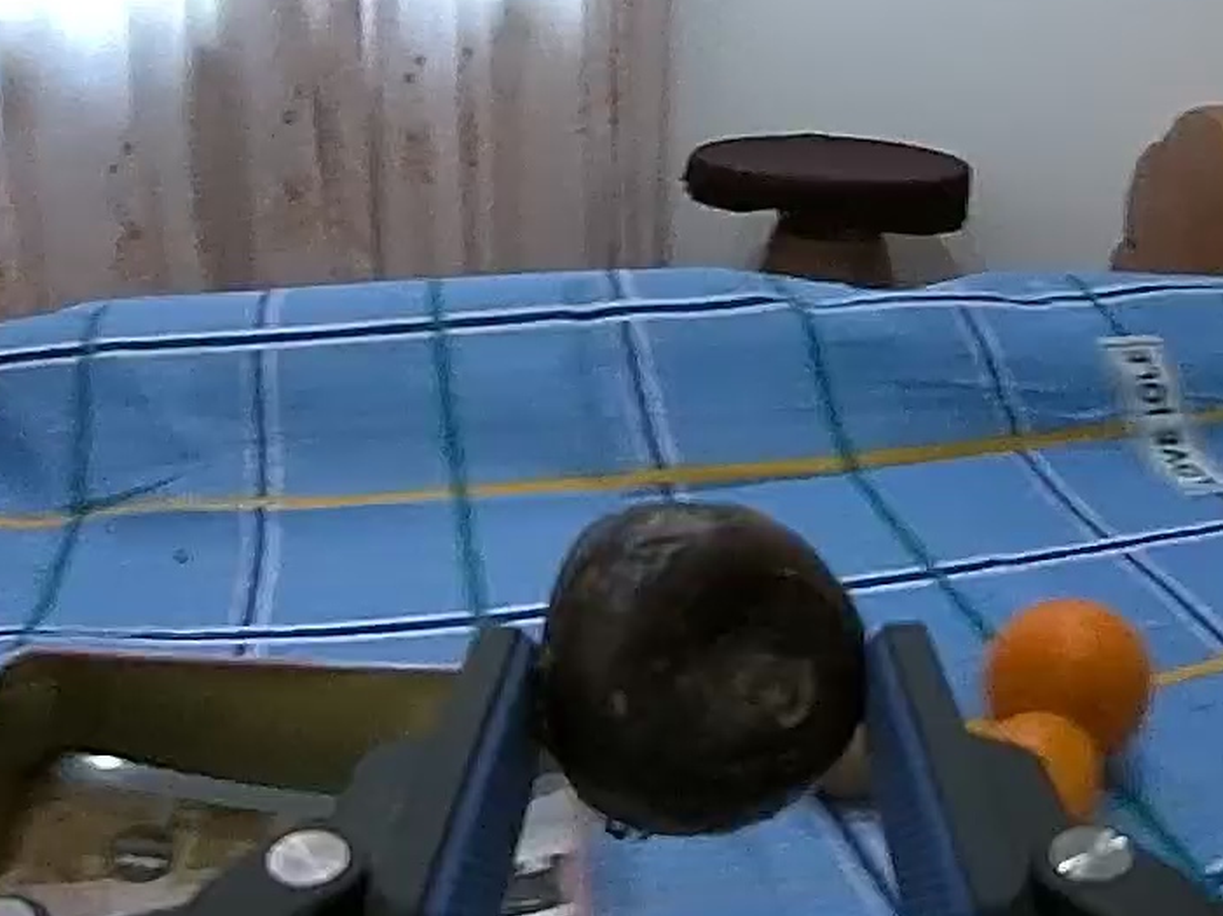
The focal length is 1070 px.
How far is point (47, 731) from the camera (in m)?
0.228
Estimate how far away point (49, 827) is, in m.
0.217
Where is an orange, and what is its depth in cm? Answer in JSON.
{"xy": [1075, 660], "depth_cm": 25.4}
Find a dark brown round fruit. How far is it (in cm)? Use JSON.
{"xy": [707, 653], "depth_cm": 11.1}
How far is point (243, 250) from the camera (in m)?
1.359
